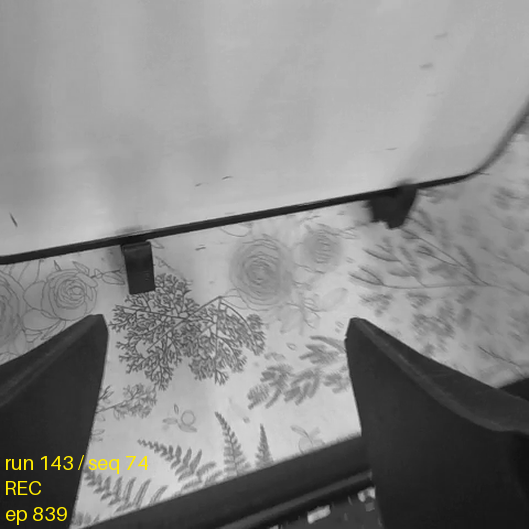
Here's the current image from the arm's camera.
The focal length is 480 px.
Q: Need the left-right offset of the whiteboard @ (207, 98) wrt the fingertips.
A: Probably 0.3 inches to the left.
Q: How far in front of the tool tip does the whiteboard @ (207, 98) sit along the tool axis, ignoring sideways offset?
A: 3.2 inches forward.
